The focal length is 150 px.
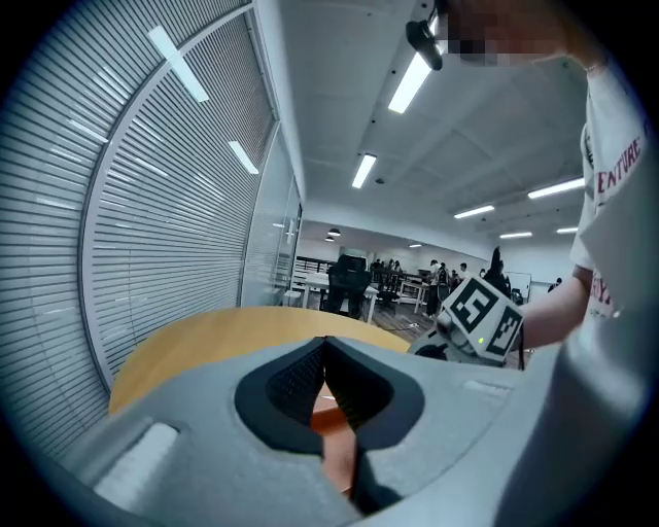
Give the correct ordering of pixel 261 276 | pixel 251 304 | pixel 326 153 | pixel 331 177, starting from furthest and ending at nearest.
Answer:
pixel 331 177 > pixel 326 153 > pixel 261 276 > pixel 251 304

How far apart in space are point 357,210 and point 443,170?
261.8 cm

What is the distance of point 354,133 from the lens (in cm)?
253.6

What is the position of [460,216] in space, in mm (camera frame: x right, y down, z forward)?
(3673, -1260, 3471)

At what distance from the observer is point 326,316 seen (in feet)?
2.858

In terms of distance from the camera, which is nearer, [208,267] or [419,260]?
[208,267]

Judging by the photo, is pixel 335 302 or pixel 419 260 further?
pixel 419 260

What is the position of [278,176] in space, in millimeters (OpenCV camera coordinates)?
(-604, -1030, 1688)

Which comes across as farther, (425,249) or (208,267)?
(425,249)

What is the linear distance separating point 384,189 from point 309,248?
10.339 ft

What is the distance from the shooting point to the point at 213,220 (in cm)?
75.7

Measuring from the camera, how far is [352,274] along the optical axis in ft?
5.904

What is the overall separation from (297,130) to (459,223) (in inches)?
249.89

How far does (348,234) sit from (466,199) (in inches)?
164.70

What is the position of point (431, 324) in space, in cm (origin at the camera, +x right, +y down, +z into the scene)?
(233.8, 143.1, 300.5)

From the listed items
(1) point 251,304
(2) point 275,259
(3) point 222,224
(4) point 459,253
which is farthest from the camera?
(4) point 459,253

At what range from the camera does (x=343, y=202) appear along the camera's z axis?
4.560 metres

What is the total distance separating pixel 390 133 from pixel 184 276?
12.431 ft

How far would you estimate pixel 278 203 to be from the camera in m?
1.944

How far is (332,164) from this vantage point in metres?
3.653

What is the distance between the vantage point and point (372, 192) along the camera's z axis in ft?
15.198

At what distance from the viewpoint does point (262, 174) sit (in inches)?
48.20

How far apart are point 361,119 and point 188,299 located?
3410 mm
